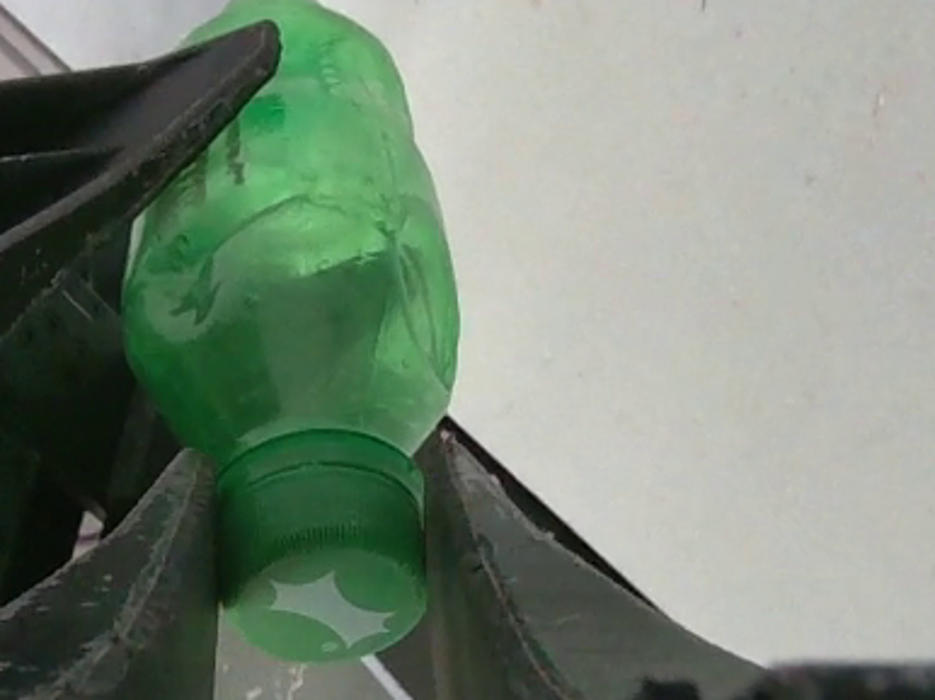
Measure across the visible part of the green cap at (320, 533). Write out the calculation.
Physical size: about 3.0 cm
Opposite edges: (318, 432), (324, 659)
Size in the image = sqrt((324 - 318)^2 + (659 - 432)^2) = 227 px
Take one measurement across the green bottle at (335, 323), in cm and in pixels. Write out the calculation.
Physical size: about 5.7 cm
Opposite edges: (124, 323), (459, 323)
Size in the image = 459 - 124 = 335 px
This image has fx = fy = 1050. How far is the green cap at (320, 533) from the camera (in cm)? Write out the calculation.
Depth = focal length * physical size / size in the image = 1050 * 3.0 / 227 = 13.9 cm
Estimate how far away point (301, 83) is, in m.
0.196
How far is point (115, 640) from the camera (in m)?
0.080
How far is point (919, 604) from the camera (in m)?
0.318
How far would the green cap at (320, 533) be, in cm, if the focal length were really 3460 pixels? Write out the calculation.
Depth = focal length * physical size / size in the image = 3460 * 3.0 / 227 = 45.7 cm
